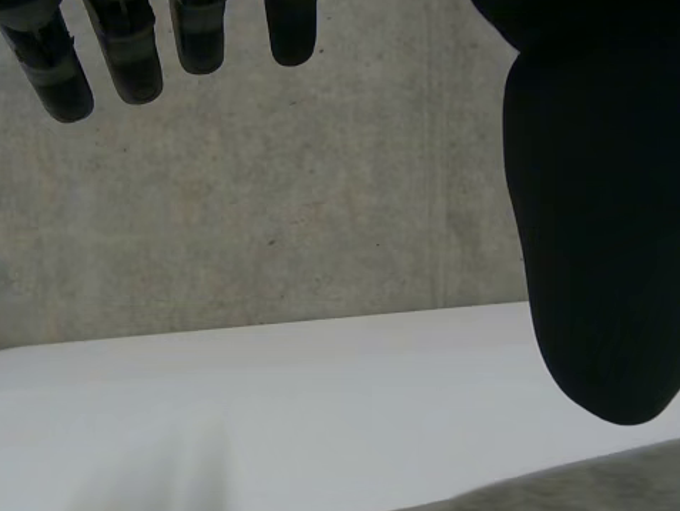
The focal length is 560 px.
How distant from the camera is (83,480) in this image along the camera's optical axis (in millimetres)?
340

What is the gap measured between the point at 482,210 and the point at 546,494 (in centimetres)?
45.5

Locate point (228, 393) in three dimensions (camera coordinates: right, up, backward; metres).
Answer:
(-0.095, -0.117, -0.467)

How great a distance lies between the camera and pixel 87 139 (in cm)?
62.1

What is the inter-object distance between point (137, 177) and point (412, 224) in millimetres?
333

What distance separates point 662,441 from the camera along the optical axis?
360mm

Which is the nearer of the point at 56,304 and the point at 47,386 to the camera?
the point at 47,386

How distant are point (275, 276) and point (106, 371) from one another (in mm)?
227

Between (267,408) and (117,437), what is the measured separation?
0.112 metres

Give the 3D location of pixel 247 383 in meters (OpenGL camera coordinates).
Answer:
(-0.082, -0.113, -0.488)

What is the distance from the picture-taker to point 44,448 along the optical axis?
0.384 metres

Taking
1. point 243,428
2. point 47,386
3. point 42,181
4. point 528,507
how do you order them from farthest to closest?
point 42,181, point 47,386, point 243,428, point 528,507

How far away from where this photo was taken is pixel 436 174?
0.698 meters

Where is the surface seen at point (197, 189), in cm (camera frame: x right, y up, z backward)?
(-16.7, 7.7, -65.0)

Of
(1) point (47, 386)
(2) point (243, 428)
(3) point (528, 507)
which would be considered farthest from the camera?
(1) point (47, 386)

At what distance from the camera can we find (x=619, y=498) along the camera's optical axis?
11.71 inches

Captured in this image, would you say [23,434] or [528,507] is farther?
[23,434]

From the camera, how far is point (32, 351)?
616 millimetres

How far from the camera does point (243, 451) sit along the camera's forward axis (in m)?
0.367

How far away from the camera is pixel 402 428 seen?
1.271 feet

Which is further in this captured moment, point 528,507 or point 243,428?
point 243,428

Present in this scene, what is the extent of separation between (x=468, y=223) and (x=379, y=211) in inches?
4.53

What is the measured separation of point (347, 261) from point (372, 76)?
0.222 meters
